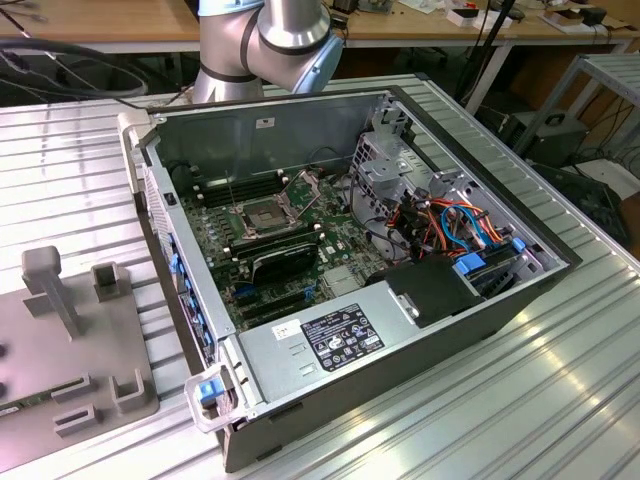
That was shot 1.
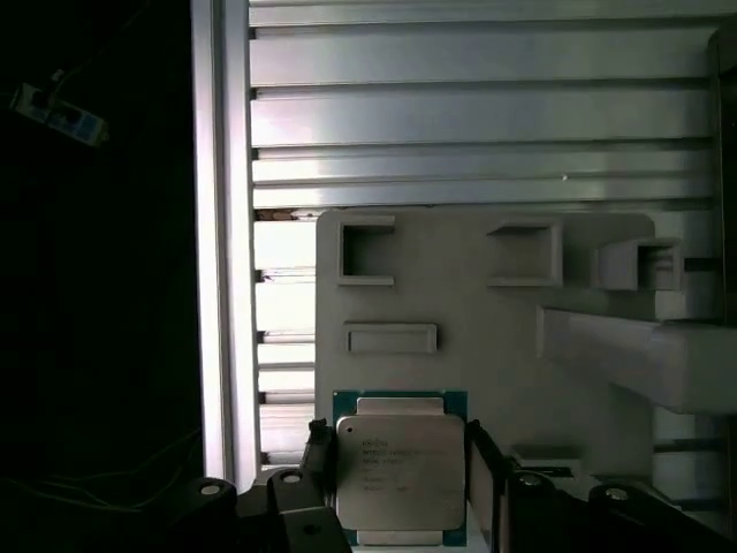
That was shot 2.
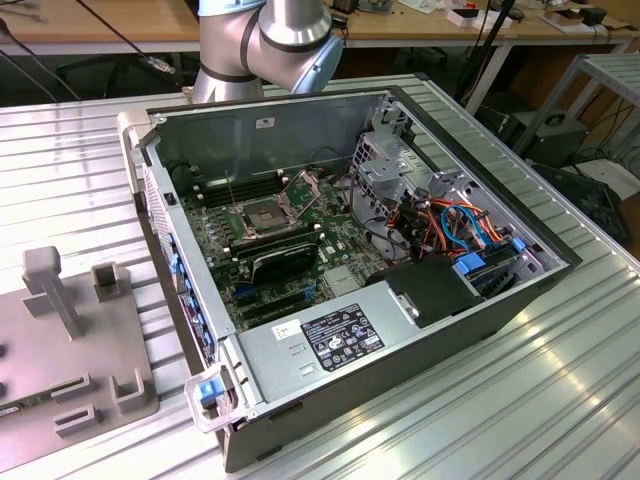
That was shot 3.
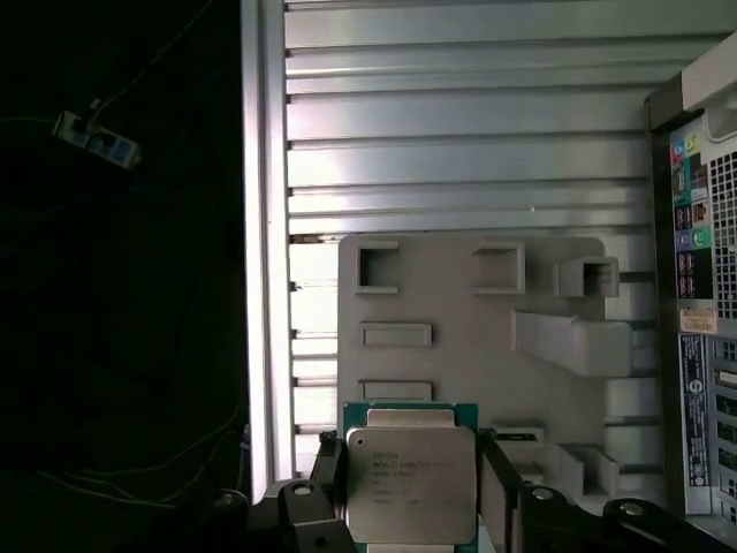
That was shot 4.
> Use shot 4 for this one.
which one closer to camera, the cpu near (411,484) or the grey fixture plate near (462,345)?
The cpu sits closer.
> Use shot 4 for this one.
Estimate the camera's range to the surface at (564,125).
I'd estimate 37.8 centimetres.
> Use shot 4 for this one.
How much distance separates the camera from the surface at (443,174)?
The surface at (443,174) sits about 38.1 centimetres away.
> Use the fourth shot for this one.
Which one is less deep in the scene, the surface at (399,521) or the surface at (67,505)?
The surface at (399,521).
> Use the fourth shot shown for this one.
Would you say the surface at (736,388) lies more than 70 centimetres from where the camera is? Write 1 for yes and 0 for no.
0
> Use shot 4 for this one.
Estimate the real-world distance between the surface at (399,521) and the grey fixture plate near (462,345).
Close to 23.6 centimetres.
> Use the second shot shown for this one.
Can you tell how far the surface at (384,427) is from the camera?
Looks like 14.9 centimetres.
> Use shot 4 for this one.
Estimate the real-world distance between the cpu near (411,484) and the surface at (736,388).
The distance is about 30.8 centimetres.
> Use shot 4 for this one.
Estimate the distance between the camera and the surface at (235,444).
121.8 centimetres, roughly.
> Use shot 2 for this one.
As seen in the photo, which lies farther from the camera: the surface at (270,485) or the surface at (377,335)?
Looks like the surface at (377,335).
